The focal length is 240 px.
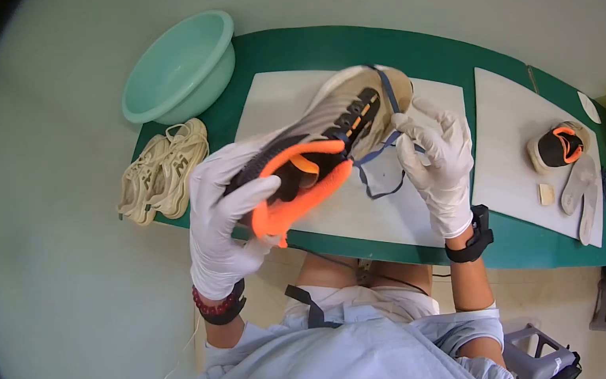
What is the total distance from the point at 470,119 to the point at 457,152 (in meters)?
0.320

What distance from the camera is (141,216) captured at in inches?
20.50

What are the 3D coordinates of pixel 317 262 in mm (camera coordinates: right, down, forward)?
(34, 178, 574)

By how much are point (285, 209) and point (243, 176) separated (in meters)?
0.057

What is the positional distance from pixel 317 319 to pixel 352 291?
0.508ft

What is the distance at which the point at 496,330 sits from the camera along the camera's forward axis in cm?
21.6

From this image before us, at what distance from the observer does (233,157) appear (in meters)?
0.212

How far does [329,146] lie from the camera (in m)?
0.197

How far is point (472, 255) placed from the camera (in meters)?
0.264

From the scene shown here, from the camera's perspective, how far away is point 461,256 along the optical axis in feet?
0.884

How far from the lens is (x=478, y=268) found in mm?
263

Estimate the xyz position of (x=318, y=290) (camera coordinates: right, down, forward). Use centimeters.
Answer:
(3.5, 24.9, 56.5)

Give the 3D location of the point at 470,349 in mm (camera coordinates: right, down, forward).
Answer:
(229, 222, 223)

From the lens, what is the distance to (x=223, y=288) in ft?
0.765

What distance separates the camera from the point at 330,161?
0.231 metres
